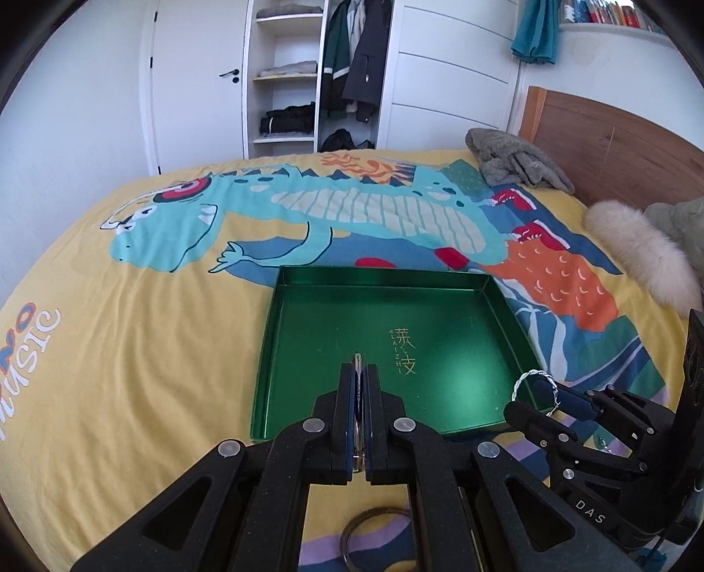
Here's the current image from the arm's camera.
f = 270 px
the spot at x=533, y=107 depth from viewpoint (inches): 33.1
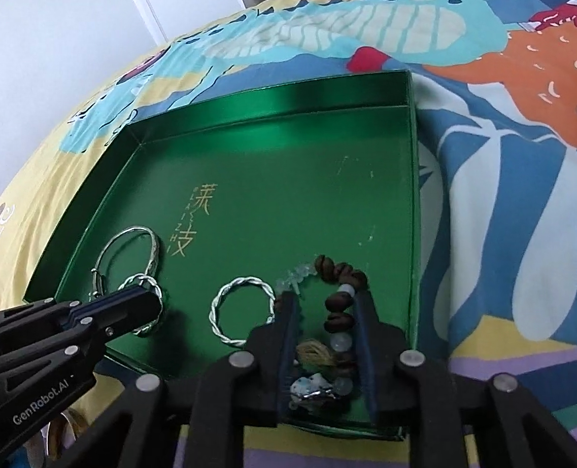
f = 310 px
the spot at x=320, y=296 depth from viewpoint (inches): 5.9
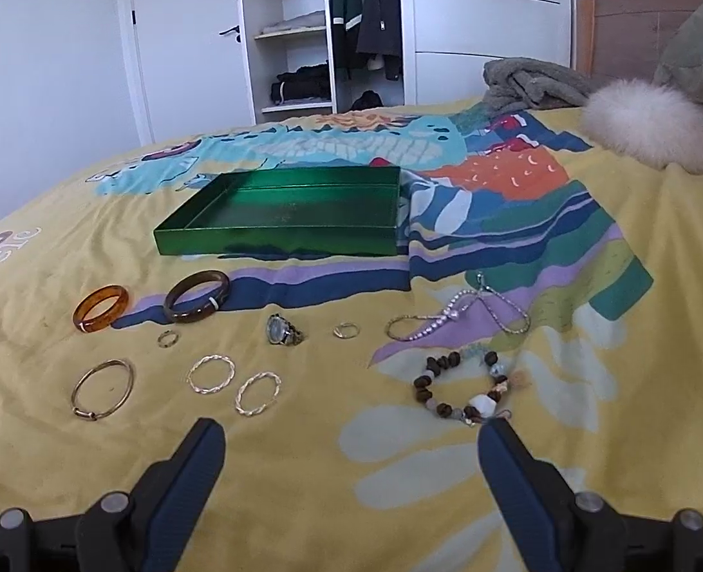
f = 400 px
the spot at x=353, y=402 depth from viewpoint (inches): 10.1
